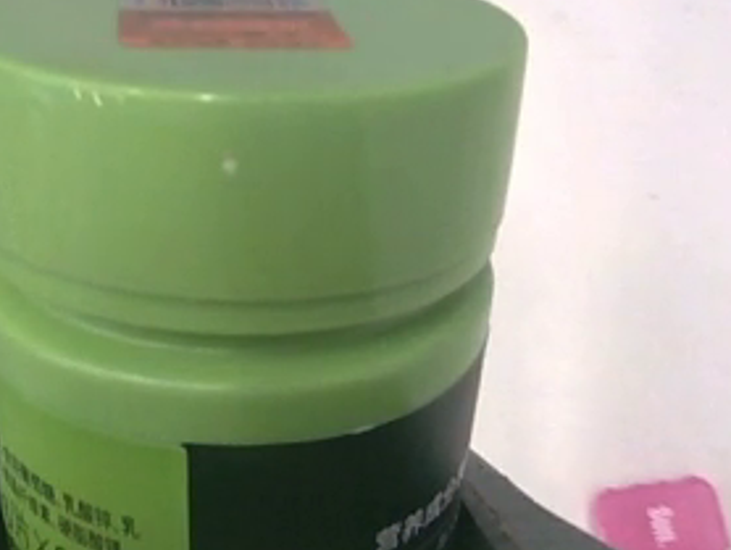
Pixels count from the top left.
Operator: Which of the spot at (669, 453) and the spot at (153, 259) is at the front, depth-wise?
Robot: the spot at (153, 259)
Operator: Guess how far the spot at (666, 235) is from the lens. A rough figure will do.
Robot: about 16 in
Operator: Check whether the distance from the camera to the spot at (322, 80) is below 5 in.
Robot: yes
Operator: In this image, which is closer: the spot at (698, 414) or the spot at (90, 72)?
Robot: the spot at (90, 72)
